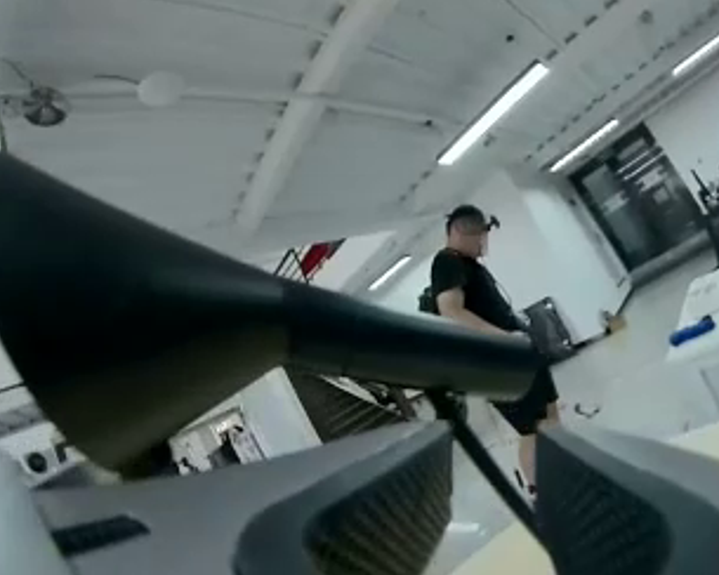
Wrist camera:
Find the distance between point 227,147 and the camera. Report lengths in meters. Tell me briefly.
Point 227,147 lies at roughly 2.379 m from the camera.

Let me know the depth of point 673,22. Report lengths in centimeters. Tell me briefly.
Looking through the camera, point 673,22 is about 219.5 cm away.

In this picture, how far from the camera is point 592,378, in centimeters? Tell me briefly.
The distance between the lens and point 592,378 is 296.4 cm.

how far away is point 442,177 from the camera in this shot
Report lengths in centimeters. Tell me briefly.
From the viewpoint of this photo, point 442,177 is 416.9 cm away.

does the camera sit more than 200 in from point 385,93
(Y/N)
N

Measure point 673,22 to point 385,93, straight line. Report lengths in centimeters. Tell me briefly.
As the crow flies, point 673,22 to point 385,93 is 344.0 cm.

